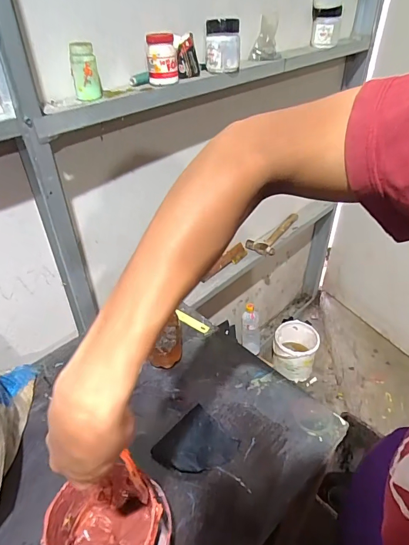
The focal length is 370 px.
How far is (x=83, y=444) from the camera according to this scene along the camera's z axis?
10.32 inches

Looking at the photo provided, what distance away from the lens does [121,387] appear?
0.263 m

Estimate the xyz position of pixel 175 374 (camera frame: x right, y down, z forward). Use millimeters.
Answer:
(-56, 201, 735)

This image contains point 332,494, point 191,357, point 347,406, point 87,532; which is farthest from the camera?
point 347,406

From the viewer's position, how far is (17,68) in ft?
1.859

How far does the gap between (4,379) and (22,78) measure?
0.531 m

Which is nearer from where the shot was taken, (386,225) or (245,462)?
(386,225)

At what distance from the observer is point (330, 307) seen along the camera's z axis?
1868 mm

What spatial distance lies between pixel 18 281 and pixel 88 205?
0.718 ft

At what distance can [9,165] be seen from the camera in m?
0.679

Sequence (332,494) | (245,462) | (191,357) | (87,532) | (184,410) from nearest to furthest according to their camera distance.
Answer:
(87,532) → (245,462) → (184,410) → (191,357) → (332,494)

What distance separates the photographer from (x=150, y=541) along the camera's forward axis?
1.385 ft

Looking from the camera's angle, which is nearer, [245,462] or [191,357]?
[245,462]

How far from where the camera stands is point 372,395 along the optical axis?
146.9 centimetres

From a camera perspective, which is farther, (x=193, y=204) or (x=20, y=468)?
(x=20, y=468)

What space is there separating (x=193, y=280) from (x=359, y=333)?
64.01 inches

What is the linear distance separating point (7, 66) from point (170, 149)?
0.488 m

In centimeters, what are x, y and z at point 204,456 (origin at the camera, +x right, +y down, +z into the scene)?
(0.0, 29.7, 60.3)

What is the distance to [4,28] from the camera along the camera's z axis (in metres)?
0.531

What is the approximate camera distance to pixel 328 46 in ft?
3.483

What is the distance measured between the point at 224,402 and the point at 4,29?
26.89 inches

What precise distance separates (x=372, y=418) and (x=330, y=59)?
1.241 metres

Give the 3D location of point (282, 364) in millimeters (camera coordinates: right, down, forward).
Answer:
(330, 390, 1589)
